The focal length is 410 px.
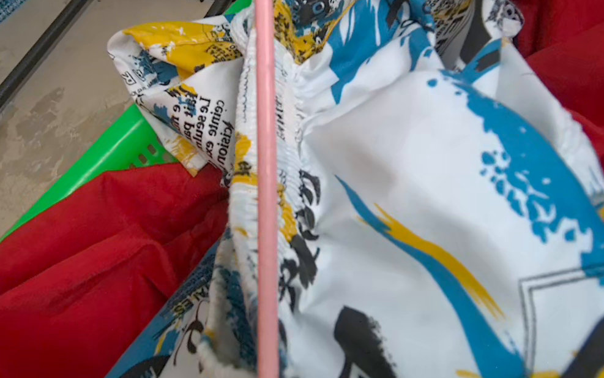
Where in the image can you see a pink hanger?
(265,138)

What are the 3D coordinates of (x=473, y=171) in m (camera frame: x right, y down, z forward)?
(0.050, -0.005, 0.126)

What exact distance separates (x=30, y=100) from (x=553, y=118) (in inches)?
15.75

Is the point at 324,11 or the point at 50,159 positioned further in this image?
the point at 50,159

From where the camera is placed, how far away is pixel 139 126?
21.8cm

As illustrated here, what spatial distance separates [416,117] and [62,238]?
0.544 feet

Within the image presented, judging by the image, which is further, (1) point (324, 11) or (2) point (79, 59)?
(2) point (79, 59)

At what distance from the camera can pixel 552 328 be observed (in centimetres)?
11.5

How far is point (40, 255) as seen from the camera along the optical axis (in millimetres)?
184

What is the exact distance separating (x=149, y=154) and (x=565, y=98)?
195 millimetres

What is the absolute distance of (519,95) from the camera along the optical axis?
0.492 feet

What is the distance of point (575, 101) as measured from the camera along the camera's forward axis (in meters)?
0.161

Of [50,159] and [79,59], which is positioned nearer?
[50,159]

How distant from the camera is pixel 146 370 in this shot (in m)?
0.148

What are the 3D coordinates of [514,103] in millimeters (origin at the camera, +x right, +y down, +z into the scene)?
(74, -28, 149)

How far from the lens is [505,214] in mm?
120

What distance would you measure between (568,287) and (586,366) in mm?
19

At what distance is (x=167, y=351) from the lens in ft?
0.496
